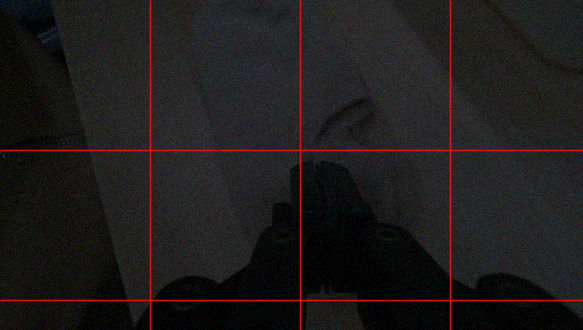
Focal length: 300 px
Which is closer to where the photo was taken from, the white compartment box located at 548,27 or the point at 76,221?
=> white compartment box located at 548,27
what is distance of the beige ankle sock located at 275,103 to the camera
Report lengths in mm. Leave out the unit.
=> 168
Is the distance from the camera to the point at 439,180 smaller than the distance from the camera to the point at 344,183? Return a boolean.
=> False
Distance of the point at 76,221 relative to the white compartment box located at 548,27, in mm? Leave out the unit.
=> 268
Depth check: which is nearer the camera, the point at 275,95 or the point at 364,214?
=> point at 364,214
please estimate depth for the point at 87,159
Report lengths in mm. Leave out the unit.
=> 179
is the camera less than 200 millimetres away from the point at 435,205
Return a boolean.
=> True
